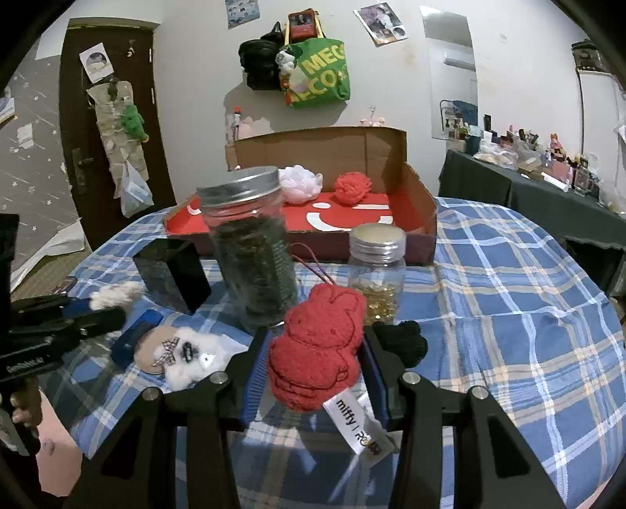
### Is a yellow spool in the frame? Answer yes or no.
No

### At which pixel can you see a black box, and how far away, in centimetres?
(170, 274), 19 cm

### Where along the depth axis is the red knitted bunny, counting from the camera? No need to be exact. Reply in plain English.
Somewhere near 10 cm.

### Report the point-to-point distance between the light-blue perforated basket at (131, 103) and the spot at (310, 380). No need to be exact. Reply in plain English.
No light-blue perforated basket in view, so I can't say.

